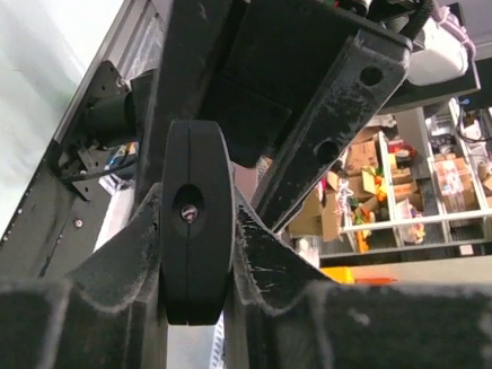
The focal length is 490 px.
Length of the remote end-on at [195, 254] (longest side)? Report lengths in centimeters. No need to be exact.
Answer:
4 centimeters
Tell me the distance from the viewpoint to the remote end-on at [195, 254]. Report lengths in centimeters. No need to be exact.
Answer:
9 centimeters
